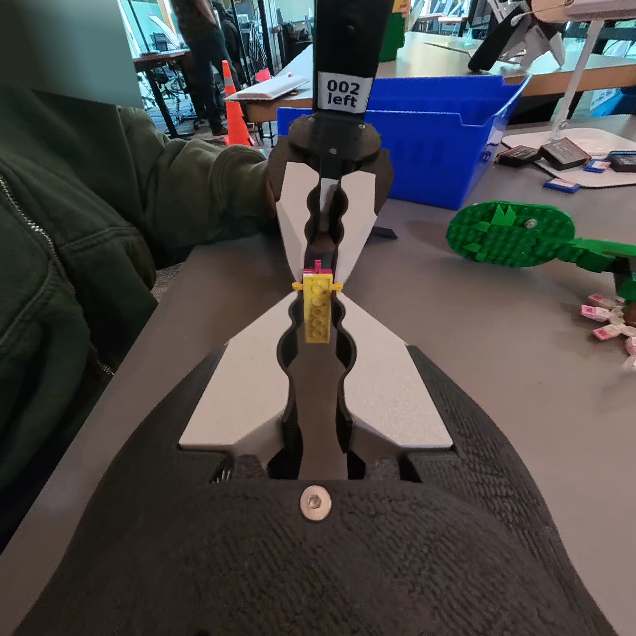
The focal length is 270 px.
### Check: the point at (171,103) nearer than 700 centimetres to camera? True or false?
True

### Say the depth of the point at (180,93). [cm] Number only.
426.3

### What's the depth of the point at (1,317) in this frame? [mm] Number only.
153

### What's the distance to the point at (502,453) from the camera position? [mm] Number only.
62

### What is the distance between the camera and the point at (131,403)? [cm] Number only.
20.1

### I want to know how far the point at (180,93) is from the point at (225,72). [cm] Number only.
263.9

